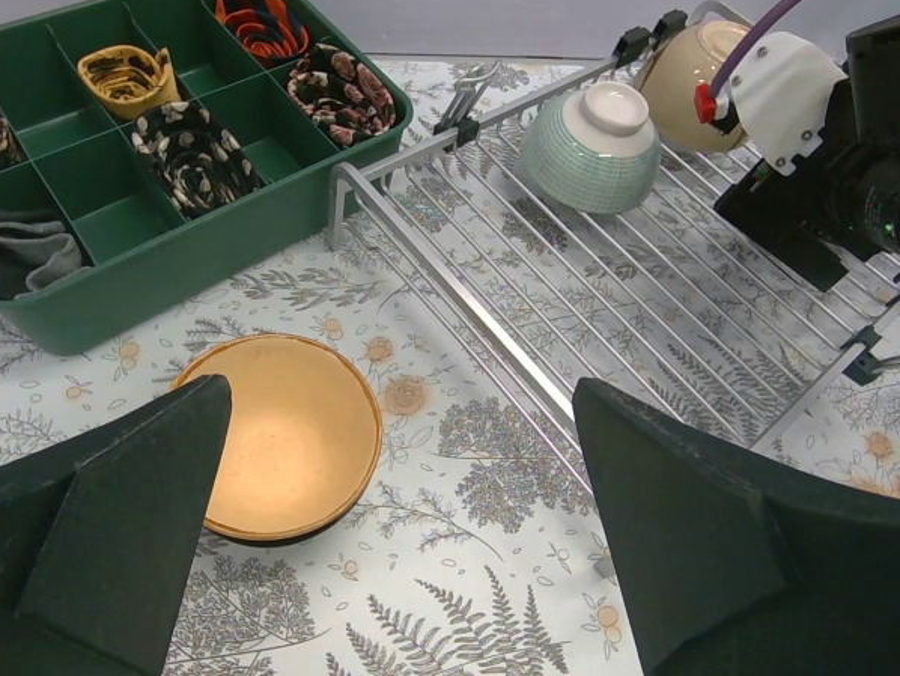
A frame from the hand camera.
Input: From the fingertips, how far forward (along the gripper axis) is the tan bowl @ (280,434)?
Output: About 6.9 cm.
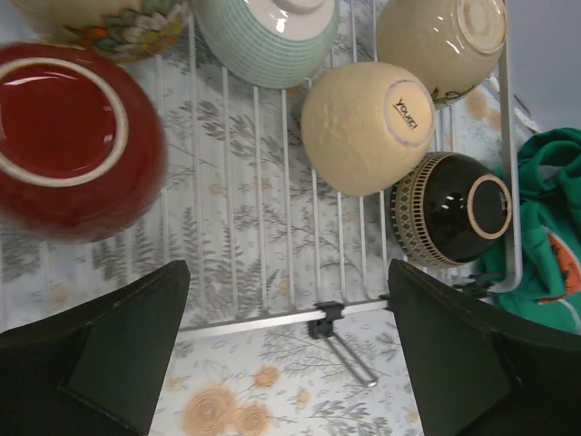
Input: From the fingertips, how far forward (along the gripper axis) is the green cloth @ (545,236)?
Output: About 14.5 cm.
